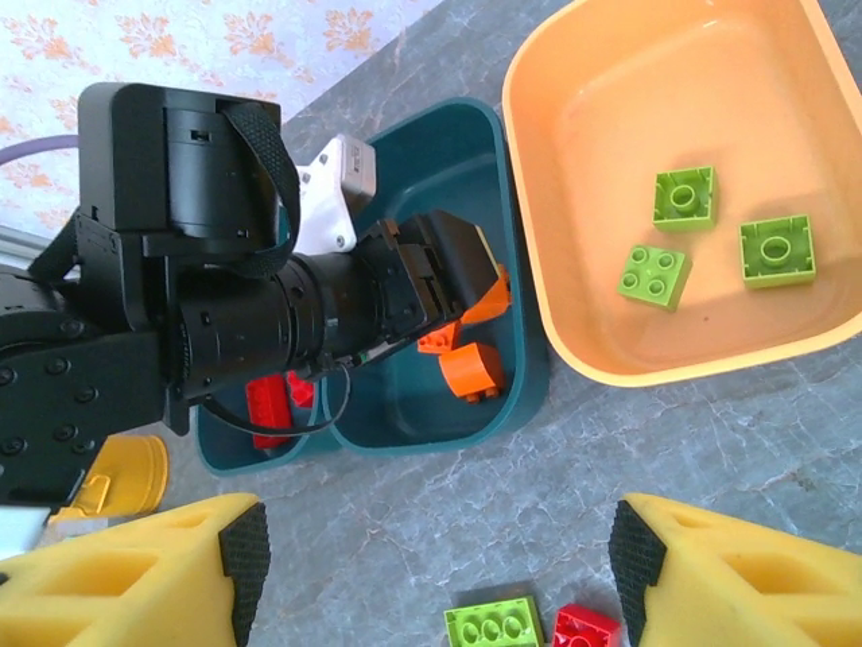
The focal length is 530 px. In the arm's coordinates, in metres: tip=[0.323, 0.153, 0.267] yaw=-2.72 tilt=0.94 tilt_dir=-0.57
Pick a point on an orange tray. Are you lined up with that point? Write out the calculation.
Orange tray: pixel (648, 121)
Spot straight below the gripper: (716, 488)
Offset right in the image ~ -0.005 m
Offset up in the image ~ 0.233 m
Image right, in the arm's axes = (cos(yaw), sin(yaw)) = (cos(-2.72), sin(-2.72)) = (-0.912, -0.409)
Image up, in the arm's axes = (-sin(yaw), cos(yaw)) = (0.409, -0.912)
Move = offset right * image right + offset up * image up = -0.005 * (-0.912, -0.409) + 0.233 * (0.409, -0.912) = (0.100, -0.210) m
New position = tip + move = (0.323, 0.153) + (0.100, -0.210) = (0.423, -0.057) m
Length of the move = sqrt(0.100**2 + (-0.210)**2) = 0.233 m
Lined up (within 0.02 m)? 0.233 >= 0.02, so no
